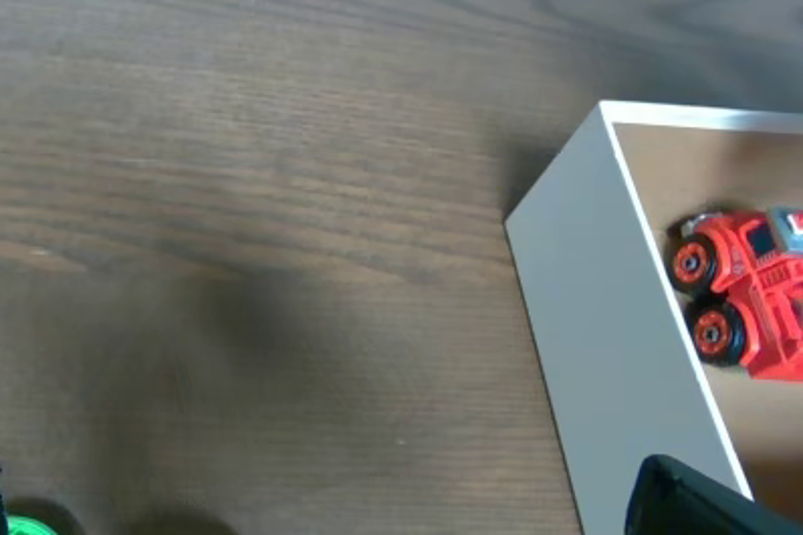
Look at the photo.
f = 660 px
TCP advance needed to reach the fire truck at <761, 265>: 21.8 centimetres.
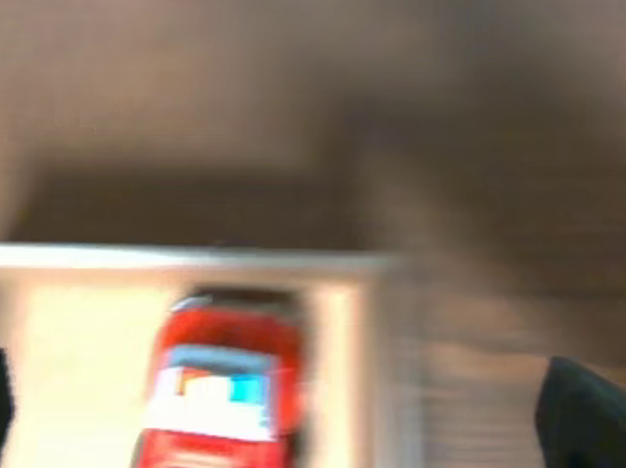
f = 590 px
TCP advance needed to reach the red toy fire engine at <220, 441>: 7.0 centimetres.
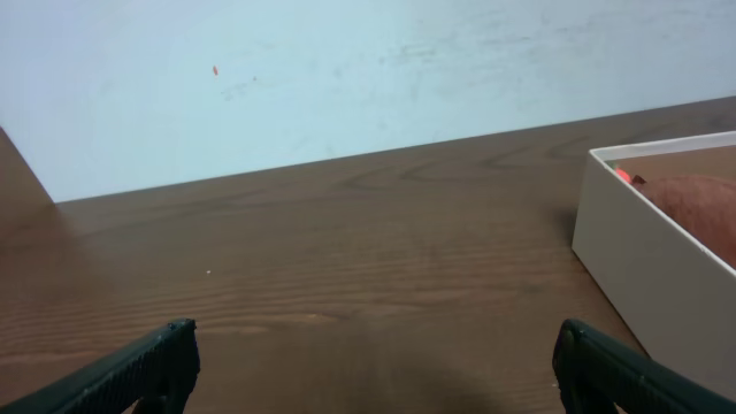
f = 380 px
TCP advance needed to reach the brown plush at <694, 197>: 15.6 centimetres.
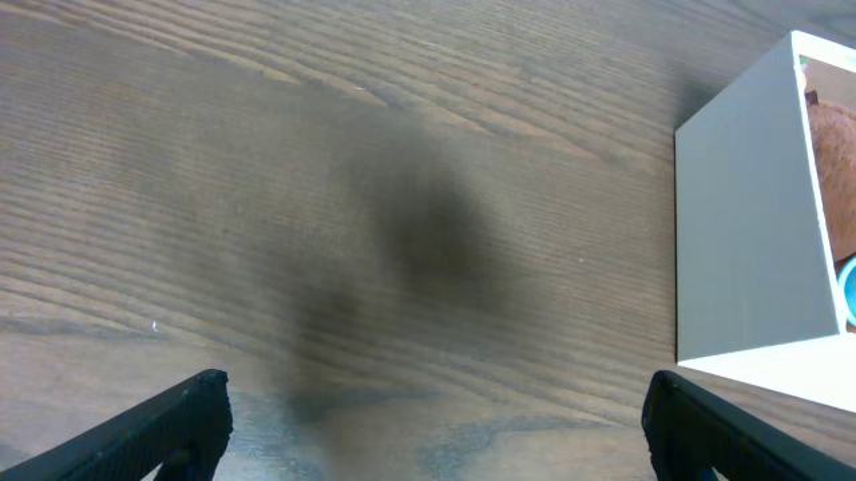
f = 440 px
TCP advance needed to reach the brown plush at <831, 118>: 18.7 centimetres.
